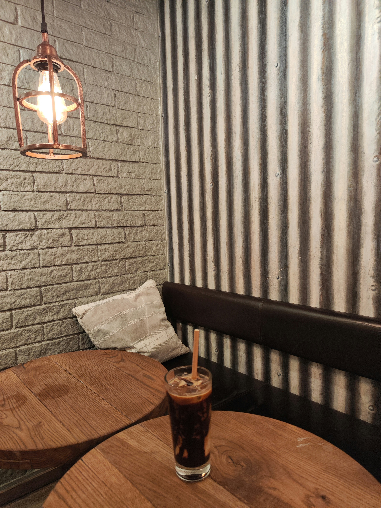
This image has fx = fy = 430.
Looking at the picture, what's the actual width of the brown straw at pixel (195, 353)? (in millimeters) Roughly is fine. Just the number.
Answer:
8
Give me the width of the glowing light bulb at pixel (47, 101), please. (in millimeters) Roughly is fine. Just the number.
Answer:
59
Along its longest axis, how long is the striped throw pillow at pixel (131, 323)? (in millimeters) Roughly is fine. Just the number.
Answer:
439
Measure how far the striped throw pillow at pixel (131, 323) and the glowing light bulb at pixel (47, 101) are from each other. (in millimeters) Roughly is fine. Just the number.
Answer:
836
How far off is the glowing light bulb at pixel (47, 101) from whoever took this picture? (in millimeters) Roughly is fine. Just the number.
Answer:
950
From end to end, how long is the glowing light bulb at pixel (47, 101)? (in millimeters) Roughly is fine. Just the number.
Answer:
120
